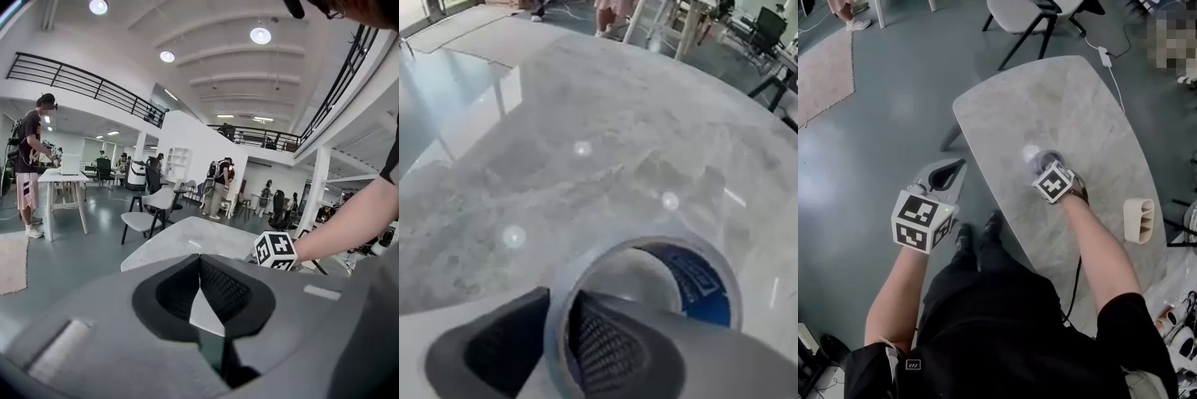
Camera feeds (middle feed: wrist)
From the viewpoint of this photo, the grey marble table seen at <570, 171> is 18.2 centimetres away.
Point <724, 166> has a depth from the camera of 23.6 centimetres.
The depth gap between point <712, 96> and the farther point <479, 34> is 132.6 centimetres.
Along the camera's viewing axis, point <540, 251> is 14.9 centimetres out.
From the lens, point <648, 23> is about 123.8 centimetres away.
